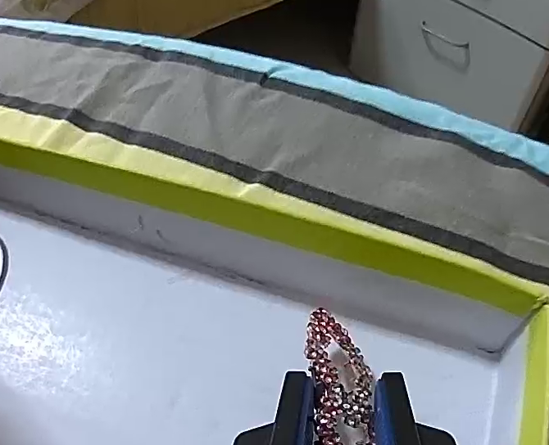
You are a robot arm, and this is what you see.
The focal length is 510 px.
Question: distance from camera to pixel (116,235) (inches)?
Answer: 6.3

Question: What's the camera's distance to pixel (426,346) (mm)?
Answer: 142

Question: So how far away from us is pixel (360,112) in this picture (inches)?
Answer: 8.1

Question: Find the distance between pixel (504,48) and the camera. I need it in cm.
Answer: 74.4

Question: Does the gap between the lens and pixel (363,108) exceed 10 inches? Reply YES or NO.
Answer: NO.

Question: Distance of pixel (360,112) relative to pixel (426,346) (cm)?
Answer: 10.5

